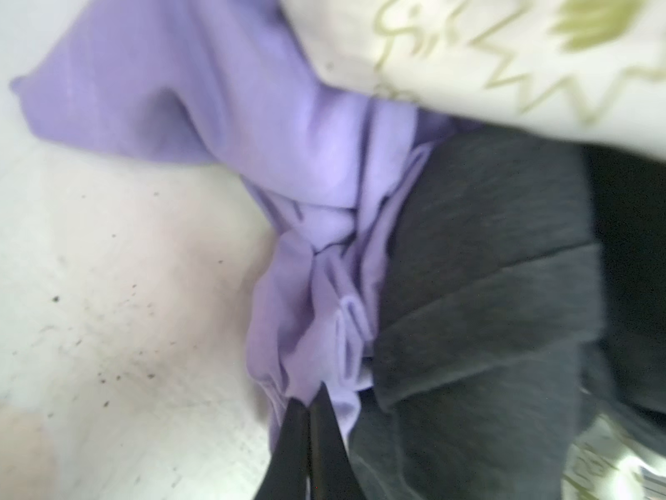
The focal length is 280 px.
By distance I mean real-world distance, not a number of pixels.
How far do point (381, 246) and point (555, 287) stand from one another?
0.171 feet

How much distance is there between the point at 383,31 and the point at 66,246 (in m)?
0.099

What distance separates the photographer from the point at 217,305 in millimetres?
105

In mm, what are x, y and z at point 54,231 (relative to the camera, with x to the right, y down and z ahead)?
(-79, -5, 73)

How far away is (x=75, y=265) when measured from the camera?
0.250 ft

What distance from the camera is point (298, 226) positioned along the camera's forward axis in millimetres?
108

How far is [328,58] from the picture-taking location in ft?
0.232

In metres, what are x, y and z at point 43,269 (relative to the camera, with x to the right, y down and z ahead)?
(-0.080, 0.005, 0.071)

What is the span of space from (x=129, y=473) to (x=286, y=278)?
75mm

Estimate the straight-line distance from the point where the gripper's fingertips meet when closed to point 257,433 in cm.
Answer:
3.8

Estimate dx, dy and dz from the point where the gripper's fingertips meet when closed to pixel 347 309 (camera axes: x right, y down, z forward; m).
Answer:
(0.014, -0.028, 0.010)

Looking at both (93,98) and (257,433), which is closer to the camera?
(93,98)

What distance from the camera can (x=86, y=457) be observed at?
3.06 inches

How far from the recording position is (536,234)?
0.086 m

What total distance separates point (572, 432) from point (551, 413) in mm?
12

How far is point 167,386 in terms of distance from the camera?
0.304ft

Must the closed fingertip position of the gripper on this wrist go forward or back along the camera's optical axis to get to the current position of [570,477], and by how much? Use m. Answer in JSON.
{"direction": "forward", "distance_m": 0.086}

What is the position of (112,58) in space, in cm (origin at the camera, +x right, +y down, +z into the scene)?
(-5.2, -4.2, 6.1)

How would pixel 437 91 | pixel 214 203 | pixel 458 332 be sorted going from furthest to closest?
pixel 214 203 → pixel 458 332 → pixel 437 91

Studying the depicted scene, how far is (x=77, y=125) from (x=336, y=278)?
9.0 cm

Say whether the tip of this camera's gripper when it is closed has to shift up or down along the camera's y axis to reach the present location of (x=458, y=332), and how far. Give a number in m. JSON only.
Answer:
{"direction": "up", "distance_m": 0.026}

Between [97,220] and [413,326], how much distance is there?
0.103 metres

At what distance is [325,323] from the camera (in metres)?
0.099

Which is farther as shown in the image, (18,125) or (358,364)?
(358,364)

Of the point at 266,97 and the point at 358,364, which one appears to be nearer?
the point at 266,97

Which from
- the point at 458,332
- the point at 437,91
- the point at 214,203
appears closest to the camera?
the point at 437,91

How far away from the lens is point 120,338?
0.083 metres
